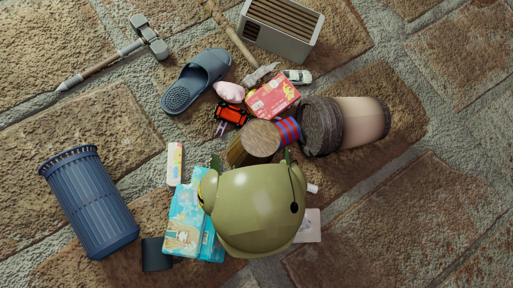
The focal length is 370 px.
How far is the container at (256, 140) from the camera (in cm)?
96.5
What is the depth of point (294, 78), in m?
1.104
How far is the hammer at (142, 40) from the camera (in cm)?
102.4
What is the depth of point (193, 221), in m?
0.876
